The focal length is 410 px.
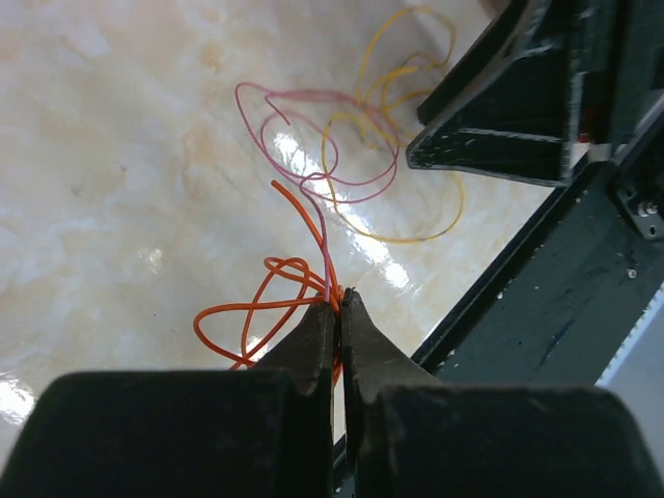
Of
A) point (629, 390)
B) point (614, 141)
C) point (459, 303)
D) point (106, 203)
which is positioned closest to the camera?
point (614, 141)

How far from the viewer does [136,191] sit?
0.201m

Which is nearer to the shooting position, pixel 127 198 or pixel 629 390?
pixel 127 198

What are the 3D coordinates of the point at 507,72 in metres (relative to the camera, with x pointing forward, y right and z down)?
(0.166, 0.070, -0.073)

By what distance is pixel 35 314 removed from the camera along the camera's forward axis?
18.7 cm

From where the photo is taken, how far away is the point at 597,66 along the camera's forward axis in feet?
0.478

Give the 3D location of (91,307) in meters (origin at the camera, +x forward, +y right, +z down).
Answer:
(0.195, -0.119, 0.028)

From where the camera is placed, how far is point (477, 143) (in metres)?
0.195

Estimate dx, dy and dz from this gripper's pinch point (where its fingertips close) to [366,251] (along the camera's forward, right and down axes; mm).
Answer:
(97, 17, -18)

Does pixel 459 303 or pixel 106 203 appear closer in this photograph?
pixel 106 203

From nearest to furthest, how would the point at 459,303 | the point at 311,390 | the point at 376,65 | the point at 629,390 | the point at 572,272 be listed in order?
the point at 311,390, the point at 376,65, the point at 459,303, the point at 572,272, the point at 629,390

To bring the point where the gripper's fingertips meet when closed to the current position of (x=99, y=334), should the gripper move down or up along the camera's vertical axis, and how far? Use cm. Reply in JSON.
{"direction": "down", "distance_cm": 2.2}

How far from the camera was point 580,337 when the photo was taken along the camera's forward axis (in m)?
0.303

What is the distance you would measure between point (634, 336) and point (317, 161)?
0.967 ft

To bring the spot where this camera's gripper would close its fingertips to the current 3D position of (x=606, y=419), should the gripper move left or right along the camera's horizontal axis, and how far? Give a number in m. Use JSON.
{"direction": "right", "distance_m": 0.020}

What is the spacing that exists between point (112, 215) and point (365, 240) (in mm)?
137

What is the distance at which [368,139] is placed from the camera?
0.245 metres

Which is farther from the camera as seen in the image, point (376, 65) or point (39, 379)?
point (376, 65)

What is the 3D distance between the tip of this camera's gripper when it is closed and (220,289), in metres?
0.092

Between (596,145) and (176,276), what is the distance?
0.680ft

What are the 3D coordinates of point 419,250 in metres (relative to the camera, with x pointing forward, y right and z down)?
(0.260, 0.053, 0.001)

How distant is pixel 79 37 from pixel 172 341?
0.154 meters

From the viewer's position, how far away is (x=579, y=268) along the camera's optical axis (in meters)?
0.304

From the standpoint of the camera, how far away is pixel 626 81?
0.153 metres

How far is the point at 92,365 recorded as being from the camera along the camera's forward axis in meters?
0.196

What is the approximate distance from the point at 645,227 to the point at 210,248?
0.331 metres

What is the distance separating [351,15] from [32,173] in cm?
19.0
